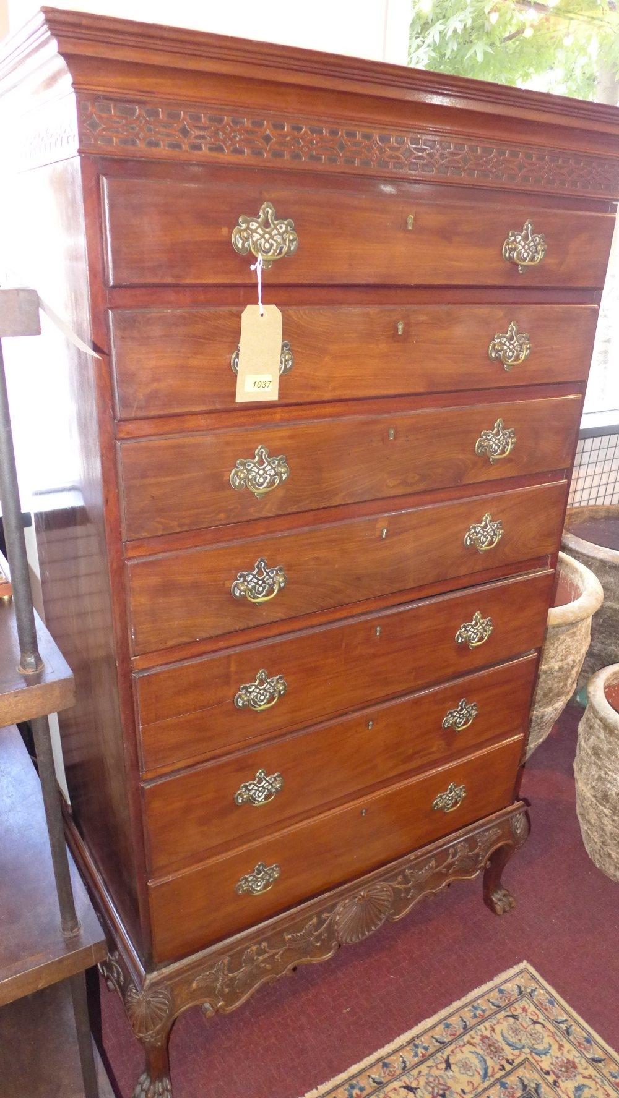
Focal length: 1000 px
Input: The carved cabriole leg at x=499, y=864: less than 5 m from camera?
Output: yes
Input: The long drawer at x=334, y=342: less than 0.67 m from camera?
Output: no
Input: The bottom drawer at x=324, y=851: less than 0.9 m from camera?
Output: no
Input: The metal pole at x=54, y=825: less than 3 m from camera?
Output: yes
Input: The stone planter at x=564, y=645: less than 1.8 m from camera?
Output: no
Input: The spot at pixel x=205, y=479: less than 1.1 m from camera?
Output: no
